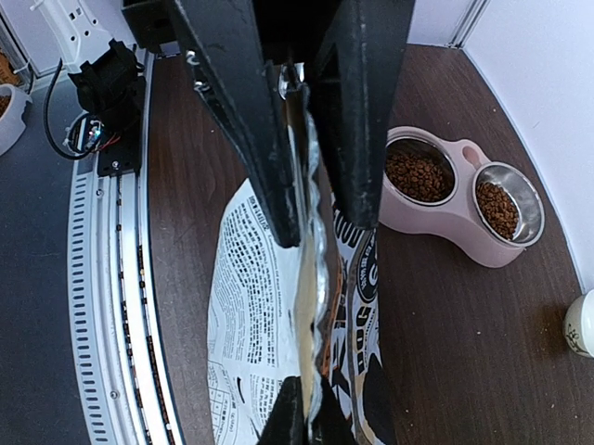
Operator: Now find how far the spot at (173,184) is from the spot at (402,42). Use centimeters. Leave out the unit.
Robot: 39.7
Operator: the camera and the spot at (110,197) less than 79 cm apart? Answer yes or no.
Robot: yes
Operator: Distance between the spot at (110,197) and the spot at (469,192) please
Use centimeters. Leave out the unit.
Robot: 51.1
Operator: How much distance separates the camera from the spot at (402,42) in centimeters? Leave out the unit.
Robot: 7.2
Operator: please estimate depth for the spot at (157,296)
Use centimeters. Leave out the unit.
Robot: 35.4
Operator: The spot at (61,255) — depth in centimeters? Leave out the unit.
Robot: 34.9
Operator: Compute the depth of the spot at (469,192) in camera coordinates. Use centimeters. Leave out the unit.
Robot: 40.4
